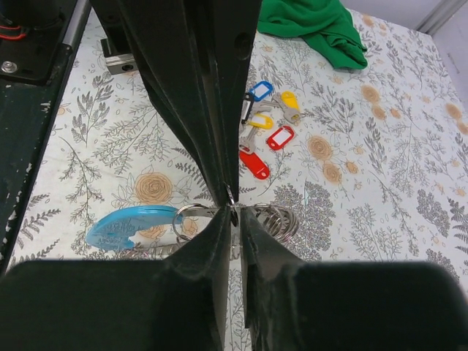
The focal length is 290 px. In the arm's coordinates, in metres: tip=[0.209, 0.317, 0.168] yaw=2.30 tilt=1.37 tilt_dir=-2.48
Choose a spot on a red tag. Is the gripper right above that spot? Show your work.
Red tag: at (252, 161)
Where the gripper would land: (189, 269)
Offset right in the image ≈ 0.069 m
Offset up in the image ≈ 0.136 m
Image right, in the arm's axes = (cos(yaw), sin(yaw)) = (cos(2.30), sin(2.30)) = (-0.666, 0.746)
Image up, in the arm's axes = (-sin(yaw), cos(yaw)) = (-0.746, -0.666)
Move = offset right * image right + offset up * image up = 0.069 * (-0.666, 0.746) + 0.136 * (-0.746, -0.666) = (-0.147, -0.039) m
Goal = tip + move = (0.209, 0.317) + (-0.147, -0.039) = (0.062, 0.278) m
Distance to move = sqrt((-0.147)^2 + (-0.039)^2) = 0.152 m
Lined up (within 0.02 m)? 0.152 >= 0.02, so no
